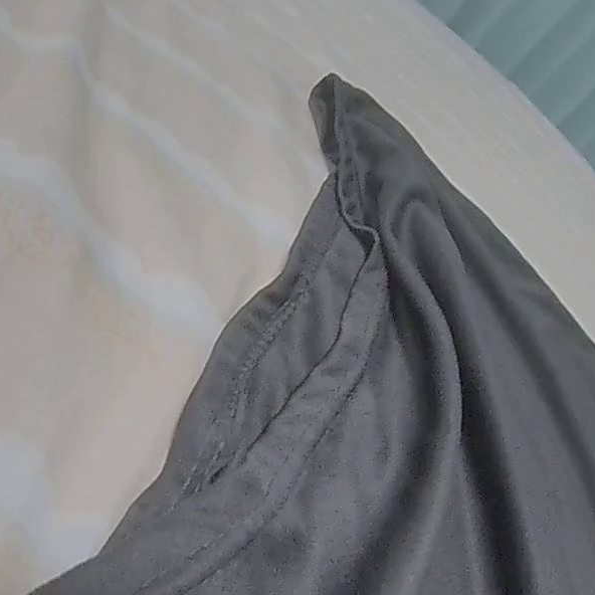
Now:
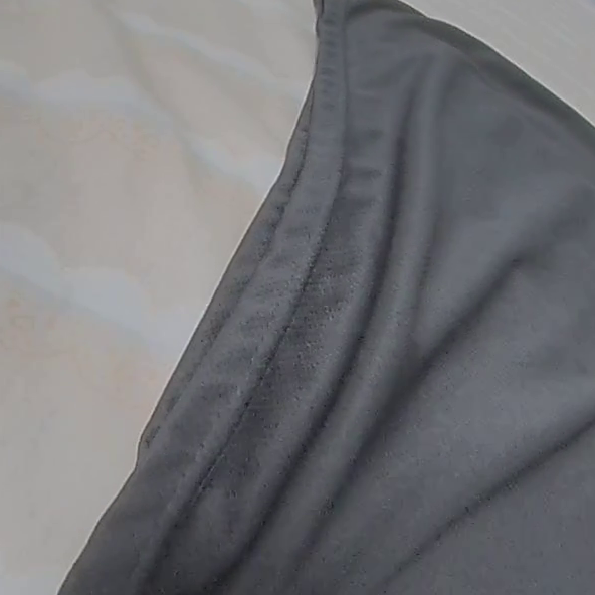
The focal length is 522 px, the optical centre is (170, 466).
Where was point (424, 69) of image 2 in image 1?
[405, 225]
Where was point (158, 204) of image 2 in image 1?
[22, 308]
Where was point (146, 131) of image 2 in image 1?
[50, 221]
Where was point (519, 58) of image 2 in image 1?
[518, 236]
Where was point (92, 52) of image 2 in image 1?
[40, 121]
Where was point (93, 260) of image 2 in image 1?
out of view
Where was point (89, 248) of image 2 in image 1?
out of view
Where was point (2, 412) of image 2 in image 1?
out of view
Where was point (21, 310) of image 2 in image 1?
out of view
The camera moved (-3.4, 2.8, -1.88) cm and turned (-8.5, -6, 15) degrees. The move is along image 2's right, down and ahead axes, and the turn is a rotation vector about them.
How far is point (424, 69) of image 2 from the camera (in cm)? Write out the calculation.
Match in image 1: (405, 225)
Lens distortion: too large to triangulate
Estimated depth ≈ 21.4 cm
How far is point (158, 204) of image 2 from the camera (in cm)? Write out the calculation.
Match in image 1: (22, 308)
Lens distortion: too large to triangulate
Estimated depth ≈ 14.9 cm
